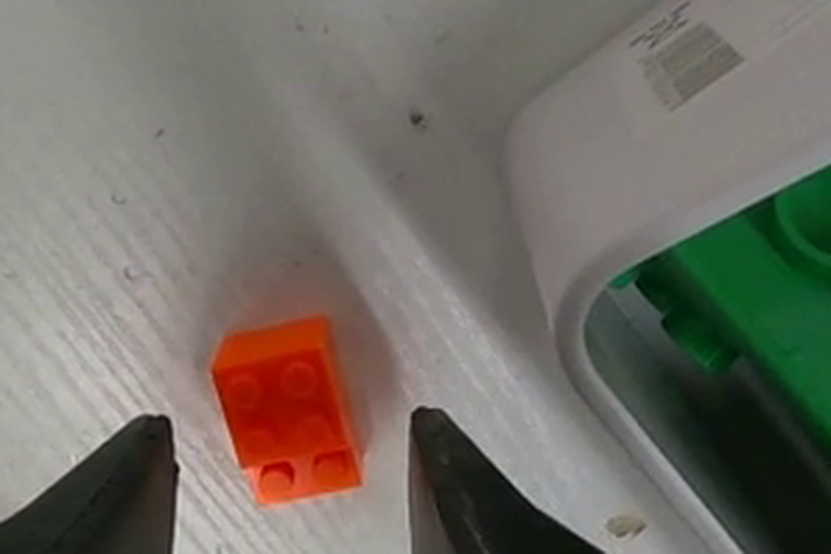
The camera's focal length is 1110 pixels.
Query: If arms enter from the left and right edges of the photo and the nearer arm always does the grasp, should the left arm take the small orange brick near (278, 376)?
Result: yes
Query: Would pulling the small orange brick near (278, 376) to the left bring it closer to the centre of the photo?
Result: no
